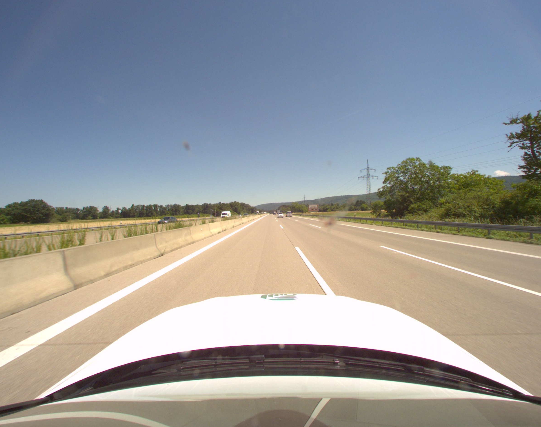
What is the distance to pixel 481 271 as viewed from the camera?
5.36 metres

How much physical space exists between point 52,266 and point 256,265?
14.3 feet

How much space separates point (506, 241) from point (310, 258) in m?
10.6

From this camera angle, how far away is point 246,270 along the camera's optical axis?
235 inches

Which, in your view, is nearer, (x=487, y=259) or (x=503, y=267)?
(x=503, y=267)

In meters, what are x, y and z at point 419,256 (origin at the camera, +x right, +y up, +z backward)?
(5.03, -1.42, -7.34)

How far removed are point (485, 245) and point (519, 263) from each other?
3931mm

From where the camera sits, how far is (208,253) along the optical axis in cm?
848

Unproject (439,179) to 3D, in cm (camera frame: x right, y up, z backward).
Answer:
(2518, 501, -3217)

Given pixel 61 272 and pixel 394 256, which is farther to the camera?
pixel 394 256

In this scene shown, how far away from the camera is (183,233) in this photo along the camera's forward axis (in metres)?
10.8

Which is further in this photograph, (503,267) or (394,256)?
(394,256)

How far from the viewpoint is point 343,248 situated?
29.8 feet

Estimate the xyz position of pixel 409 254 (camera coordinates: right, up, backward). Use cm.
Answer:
(491, -142, -770)

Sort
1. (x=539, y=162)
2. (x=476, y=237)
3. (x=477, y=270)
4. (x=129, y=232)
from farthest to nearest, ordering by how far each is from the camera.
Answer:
(x=539, y=162) > (x=476, y=237) > (x=129, y=232) > (x=477, y=270)

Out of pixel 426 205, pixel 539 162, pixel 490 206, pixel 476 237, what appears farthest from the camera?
pixel 426 205

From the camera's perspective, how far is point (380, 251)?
8337mm

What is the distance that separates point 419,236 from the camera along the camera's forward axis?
43.6ft

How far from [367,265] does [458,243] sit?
7318 millimetres

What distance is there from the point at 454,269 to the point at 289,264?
14.0 ft

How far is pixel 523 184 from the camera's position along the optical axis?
83.2 feet

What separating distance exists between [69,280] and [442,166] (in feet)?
143

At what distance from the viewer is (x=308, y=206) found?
76.8 metres
